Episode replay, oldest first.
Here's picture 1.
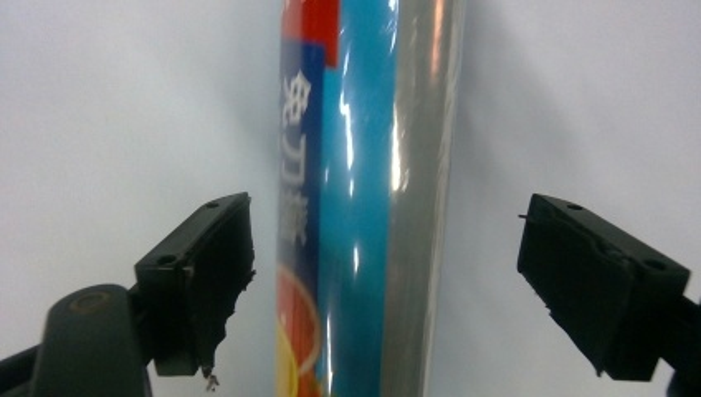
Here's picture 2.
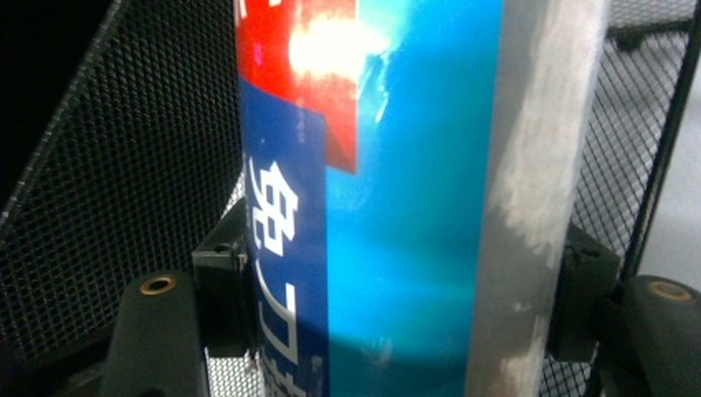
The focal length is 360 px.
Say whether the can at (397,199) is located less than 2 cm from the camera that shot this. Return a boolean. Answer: False
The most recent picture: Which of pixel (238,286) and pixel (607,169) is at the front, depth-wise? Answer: pixel (238,286)
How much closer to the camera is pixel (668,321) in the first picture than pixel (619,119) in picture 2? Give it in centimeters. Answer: 9.7
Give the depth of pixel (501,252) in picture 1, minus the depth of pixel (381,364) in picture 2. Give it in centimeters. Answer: 12.5
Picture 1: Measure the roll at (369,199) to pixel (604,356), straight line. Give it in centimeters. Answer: 6.0
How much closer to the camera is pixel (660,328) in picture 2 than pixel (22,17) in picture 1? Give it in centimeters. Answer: 7.8
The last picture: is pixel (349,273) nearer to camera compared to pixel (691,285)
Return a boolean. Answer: True
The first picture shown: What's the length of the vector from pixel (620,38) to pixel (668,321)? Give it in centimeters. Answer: 15.9
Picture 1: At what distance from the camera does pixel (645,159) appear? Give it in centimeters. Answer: 18.3
